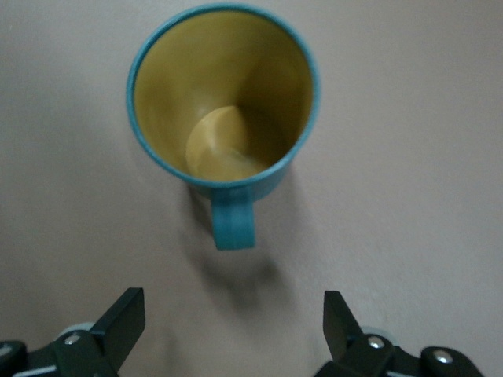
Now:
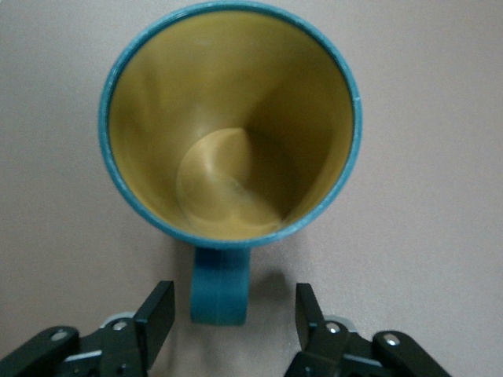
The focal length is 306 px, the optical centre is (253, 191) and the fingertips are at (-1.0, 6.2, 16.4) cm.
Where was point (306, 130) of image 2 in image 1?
[284, 97]
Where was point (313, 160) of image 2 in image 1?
[294, 121]
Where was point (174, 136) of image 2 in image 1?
[182, 117]
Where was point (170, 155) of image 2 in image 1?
[179, 134]
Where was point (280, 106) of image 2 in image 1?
[260, 81]
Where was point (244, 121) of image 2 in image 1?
[235, 98]
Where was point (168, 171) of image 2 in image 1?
[179, 148]
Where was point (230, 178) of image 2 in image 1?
[231, 148]
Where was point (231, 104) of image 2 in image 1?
[223, 86]
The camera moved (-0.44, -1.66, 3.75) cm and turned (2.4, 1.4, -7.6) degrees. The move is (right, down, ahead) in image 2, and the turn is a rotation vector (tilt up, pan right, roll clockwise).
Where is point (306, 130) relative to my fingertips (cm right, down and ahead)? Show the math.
In image 1: (284, 97)
Lens distortion: small
Corrected for the turn = (284, 97) rotated by (-2.4, -1.4, 7.6) degrees = (287, 115)
Parallax in x = 287 - 306 = -19 px
Pixels from centre = 287 - 253 = 34 px
Depth = (focal length * move right - pixels from centre * move ahead) / parallax = (306 * (-0.44) - 34 * 3.75) / (-19) = (-134.64 - 127.5) / (-19) = -262.14 / (-19) = 13.8 cm
Right of the camera = (x - centre x) * depth / focal length = (306 - 253) * 13.8 / 306 = 2.4 cm
Down from the camera = (y - centre y) * depth / focal length = (130 - 191) * 13.8 / 306 = -2.8 cm
Offset = (right, down, depth) - fingertips = (2.4, -2.8, 13.8) - (-1.0, 6.2, 16.4) = (3.4, -9.0, -2.6) cm
Would the fingertips close on that exact spot? no
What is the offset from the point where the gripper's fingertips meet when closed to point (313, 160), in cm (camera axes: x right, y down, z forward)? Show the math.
In image 1: (294, 121)
Lens distortion: small
Corrected for the turn = (294, 121) rotated by (-2.4, -1.4, 7.6) degrees = (294, 140)
Parallax in y = 140 - 160 = -20 px
Pixels from centre = 140 - 191 = -51 px
Depth = (focal length * move down - pixels from centre * move ahead) / parallax = (306 * (-1.66) - (-51) * 3.75) / (-20) = (-507.96 - (-191.25)) / (-20) = -316.71 / (-20) = 15.8 cm
Right of the camera = (x - centre x) * depth / focal length = (313 - 253) * 15.8 / 306 = 3.1 cm
Down from the camera = (y - centre y) * depth / focal length = (160 - 191) * 15.8 / 306 = -1.6 cm
Offset = (right, down, depth) - fingertips = (3.1, -1.6, 15.8) - (-1.0, 6.2, 16.4) = (4.1, -7.8, -0.6) cm
Would the fingertips close on that exact spot? no
